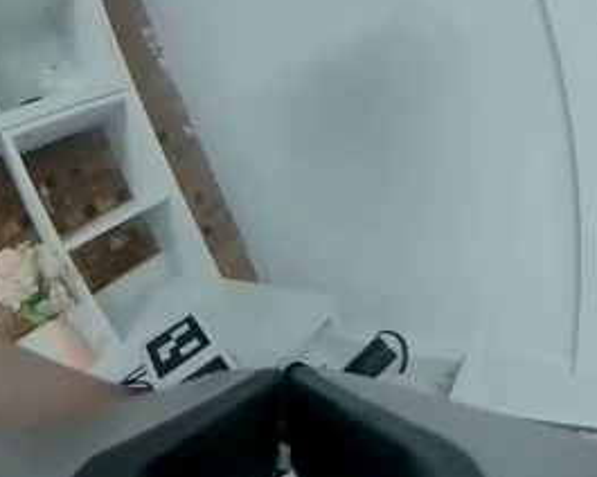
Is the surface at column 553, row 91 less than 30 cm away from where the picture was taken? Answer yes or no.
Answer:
no
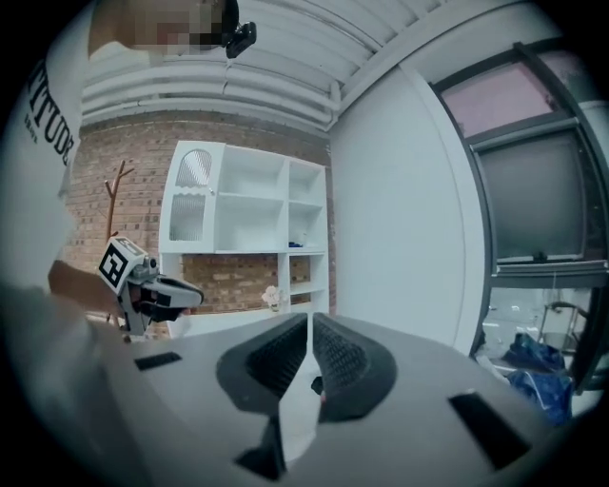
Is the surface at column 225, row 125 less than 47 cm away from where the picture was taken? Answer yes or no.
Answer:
no
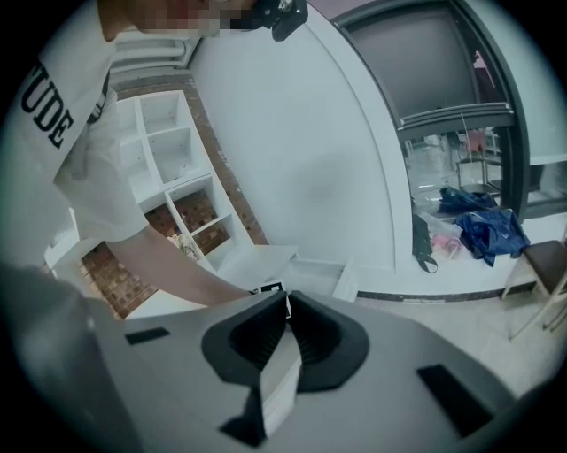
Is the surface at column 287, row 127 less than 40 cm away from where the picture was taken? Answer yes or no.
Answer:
no
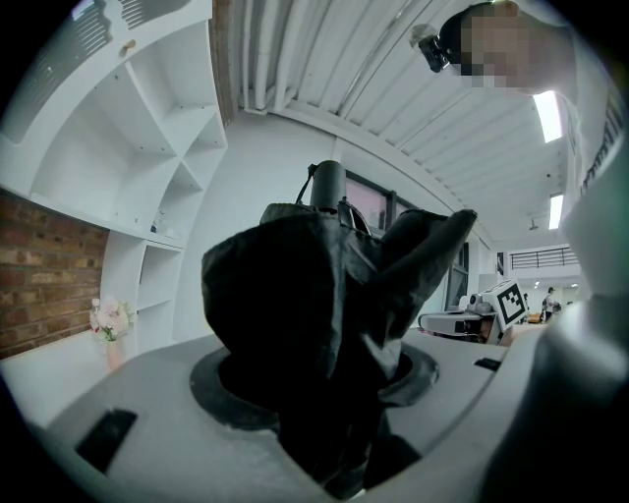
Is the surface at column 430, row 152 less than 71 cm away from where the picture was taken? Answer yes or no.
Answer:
no
